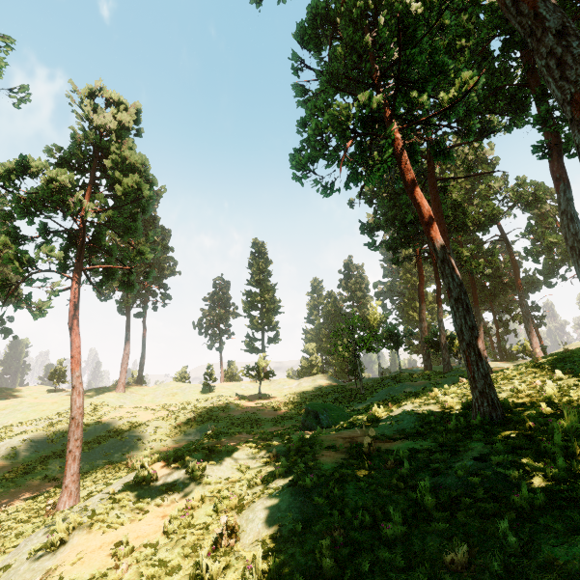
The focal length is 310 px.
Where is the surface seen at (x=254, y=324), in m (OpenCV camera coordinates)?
(-5.70, 5.61, 49.27)

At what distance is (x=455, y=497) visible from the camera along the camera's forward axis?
5894 millimetres

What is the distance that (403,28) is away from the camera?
14.1 meters

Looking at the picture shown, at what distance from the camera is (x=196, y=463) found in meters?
10.5

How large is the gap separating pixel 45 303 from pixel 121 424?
17.0 m

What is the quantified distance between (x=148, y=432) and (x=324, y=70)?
1005 inches

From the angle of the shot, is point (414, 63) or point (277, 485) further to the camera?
point (414, 63)

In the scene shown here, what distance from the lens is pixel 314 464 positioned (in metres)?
8.45

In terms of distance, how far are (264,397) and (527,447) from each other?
35.0 meters

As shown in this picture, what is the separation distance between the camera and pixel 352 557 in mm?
4855

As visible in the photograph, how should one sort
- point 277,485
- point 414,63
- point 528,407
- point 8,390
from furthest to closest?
point 8,390, point 414,63, point 528,407, point 277,485

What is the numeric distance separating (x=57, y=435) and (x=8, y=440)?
2936 mm

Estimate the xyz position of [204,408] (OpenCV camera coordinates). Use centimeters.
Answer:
(-809, 1121, 2882)

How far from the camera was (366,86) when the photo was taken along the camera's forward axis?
1581 centimetres

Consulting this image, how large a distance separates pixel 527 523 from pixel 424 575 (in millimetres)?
1598

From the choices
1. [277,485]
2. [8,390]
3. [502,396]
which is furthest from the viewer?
[8,390]

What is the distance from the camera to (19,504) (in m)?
15.0

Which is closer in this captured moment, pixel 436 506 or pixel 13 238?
pixel 436 506

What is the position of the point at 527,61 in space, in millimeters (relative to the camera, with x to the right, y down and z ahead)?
(15246, -14658, 20217)

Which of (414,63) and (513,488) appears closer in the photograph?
(513,488)

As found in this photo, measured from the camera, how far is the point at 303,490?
7383 mm

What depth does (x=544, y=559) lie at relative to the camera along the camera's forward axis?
3.51 metres

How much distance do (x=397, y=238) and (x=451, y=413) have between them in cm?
2459
